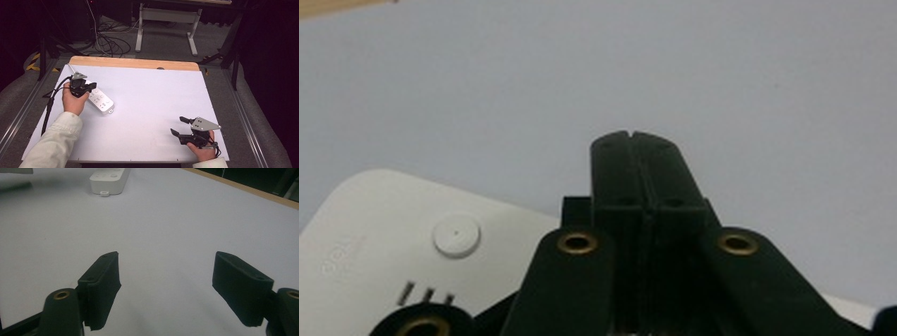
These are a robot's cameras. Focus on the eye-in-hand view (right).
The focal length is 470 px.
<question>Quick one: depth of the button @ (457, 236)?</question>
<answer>It's 14.7 cm away.</answer>
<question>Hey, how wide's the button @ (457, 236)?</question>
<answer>It measures about 1.5 cm.</answer>
